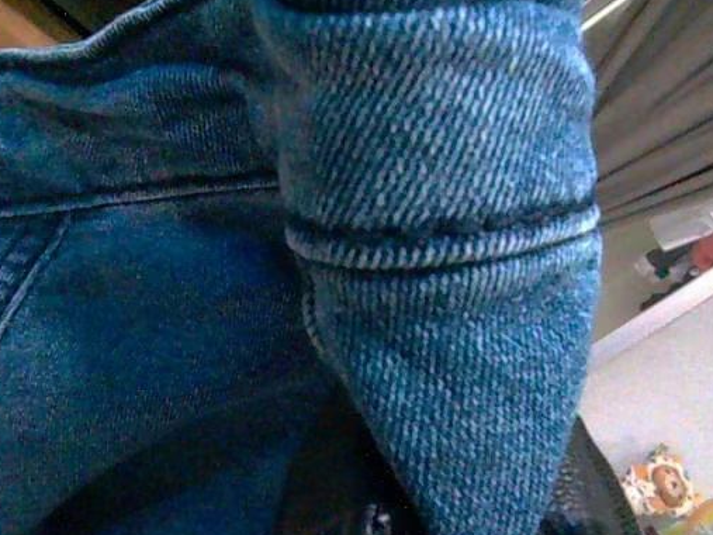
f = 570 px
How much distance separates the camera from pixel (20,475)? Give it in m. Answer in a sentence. That's 0.120 meters.
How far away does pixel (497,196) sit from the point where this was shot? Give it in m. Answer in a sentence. The camera is 0.058 meters from pixel (497,196).
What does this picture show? A close-up of blue denim fabric with stitched seams fills most of the view, with grey draped cloth and a pale surface at the right.
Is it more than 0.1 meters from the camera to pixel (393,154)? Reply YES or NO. NO.
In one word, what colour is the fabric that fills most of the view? Blue
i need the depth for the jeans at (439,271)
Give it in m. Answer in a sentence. The depth is 0.057 meters.
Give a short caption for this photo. Folded blue denim seen up close.
